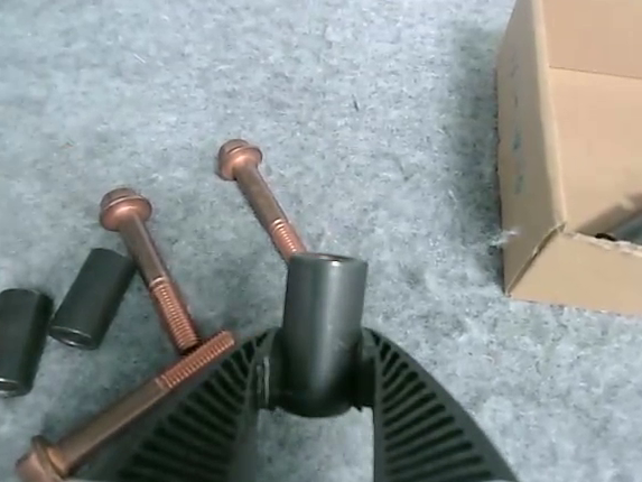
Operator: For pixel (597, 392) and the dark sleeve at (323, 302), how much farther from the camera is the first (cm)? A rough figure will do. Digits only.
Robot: 5
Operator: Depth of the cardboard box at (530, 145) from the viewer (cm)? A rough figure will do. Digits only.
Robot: 19
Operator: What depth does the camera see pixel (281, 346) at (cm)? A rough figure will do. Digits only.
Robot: 13
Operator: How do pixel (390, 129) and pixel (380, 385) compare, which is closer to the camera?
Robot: pixel (380, 385)
